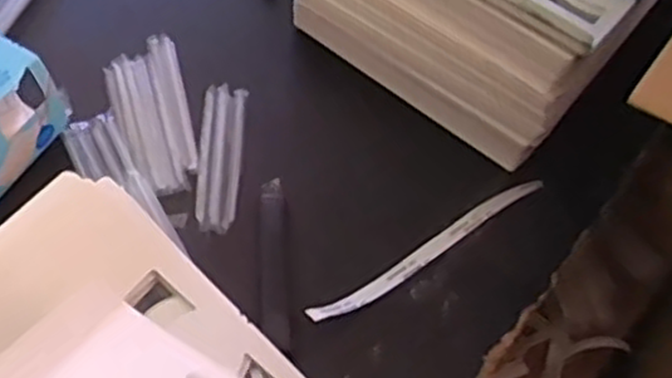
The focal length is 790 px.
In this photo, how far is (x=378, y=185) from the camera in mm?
744

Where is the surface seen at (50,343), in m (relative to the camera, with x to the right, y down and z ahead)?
(-0.149, 0.080, 0.408)

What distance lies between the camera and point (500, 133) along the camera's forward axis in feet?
2.421

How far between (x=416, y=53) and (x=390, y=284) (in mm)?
211

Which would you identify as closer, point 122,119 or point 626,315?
point 122,119

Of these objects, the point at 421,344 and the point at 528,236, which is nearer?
the point at 421,344

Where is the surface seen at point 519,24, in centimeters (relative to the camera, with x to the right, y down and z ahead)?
(15.1, -13.9, 67.7)

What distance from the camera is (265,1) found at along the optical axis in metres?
0.829

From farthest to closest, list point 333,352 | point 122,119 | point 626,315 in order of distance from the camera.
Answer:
point 626,315, point 122,119, point 333,352

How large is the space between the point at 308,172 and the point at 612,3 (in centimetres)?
32.0

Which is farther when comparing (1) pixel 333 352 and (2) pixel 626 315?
(2) pixel 626 315

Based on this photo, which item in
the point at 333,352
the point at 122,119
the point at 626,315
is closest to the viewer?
the point at 333,352

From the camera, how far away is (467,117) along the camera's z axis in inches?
29.47

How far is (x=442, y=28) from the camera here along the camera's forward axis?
0.710 metres

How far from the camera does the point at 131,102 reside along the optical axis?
2.359ft

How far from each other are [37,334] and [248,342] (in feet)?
0.524

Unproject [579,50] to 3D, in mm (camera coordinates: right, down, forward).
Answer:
(197, -115, 673)

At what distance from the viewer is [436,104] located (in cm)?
76.5

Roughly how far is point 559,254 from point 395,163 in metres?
0.161

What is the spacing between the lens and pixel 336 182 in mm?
733

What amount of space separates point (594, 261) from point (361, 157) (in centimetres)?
28.3

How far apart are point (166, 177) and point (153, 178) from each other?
1.1 cm

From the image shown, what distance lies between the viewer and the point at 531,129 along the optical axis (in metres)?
0.714
